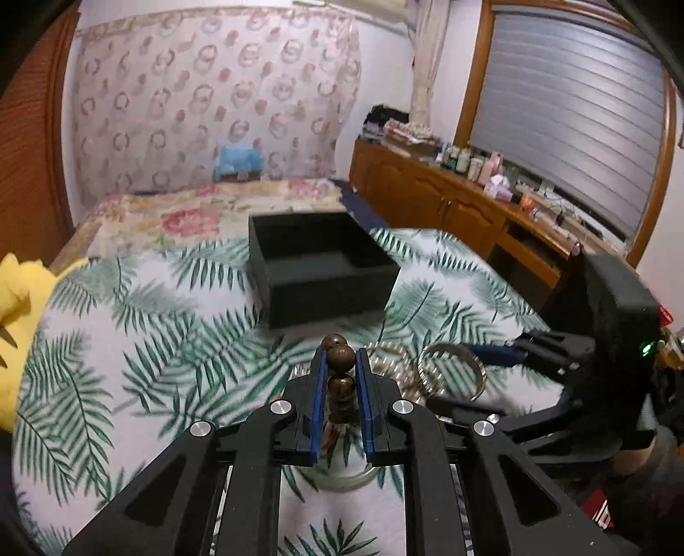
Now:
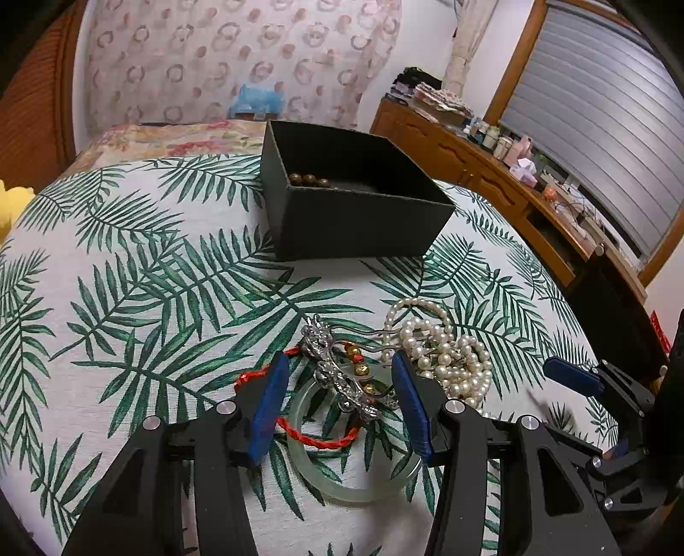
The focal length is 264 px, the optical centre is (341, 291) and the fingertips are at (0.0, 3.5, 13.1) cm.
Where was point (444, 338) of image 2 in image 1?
[396, 370]
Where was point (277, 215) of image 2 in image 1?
[266, 299]
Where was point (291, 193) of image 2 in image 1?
[271, 287]
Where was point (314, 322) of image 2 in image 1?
[300, 370]
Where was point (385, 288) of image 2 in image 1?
[354, 339]
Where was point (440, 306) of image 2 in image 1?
[398, 346]
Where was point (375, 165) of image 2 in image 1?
[344, 236]
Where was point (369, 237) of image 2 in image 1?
[335, 304]
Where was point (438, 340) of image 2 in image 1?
[393, 372]
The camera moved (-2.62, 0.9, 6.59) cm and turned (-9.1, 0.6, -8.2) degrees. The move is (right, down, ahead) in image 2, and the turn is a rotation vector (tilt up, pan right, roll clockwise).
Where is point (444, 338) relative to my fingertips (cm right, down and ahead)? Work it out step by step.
Match in image 1: (396, 370)
Lens distortion: too large to triangulate
Estimated depth ≈ 14.9 cm
Right of the camera ≈ 6.2 cm
Down from the camera ≈ 2.9 cm
From the fingertips = (right, down, depth) - fingertips = (6.2, 2.9, 14.9) - (0.0, 3.5, 13.1) = (6.2, -0.6, 1.8) cm
Between the fingers? no
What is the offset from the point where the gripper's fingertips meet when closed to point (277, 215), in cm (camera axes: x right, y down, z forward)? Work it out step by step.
Match in image 1: (266, 299)
Lens distortion: too large to triangulate
Estimated depth ≈ 15.7 cm
Right of the camera ≈ -4.1 cm
Down from the camera ≈ -4.7 cm
From the fingertips = (right, down, depth) - fingertips = (-4.1, -4.7, 15.7) - (0.0, 3.5, 13.1) = (-4.1, -8.2, 2.6) cm
Between the fingers? no
